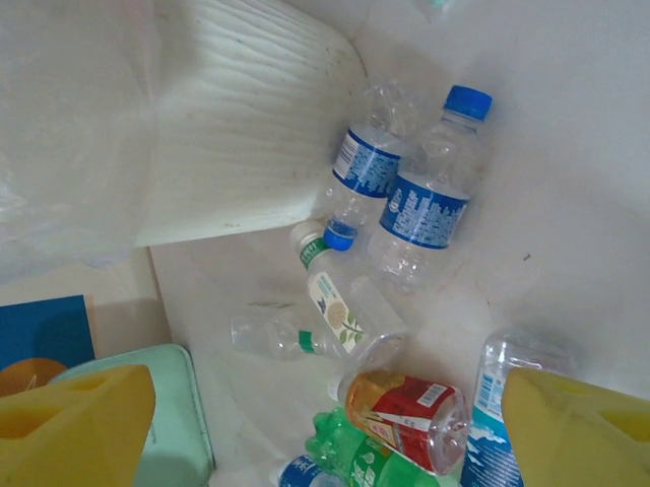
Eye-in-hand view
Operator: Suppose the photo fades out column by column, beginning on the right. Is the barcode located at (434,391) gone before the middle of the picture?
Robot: yes
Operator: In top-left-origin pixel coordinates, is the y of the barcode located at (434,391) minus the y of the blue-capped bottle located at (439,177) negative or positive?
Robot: positive
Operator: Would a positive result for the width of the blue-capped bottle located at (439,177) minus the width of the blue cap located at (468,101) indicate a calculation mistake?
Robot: no
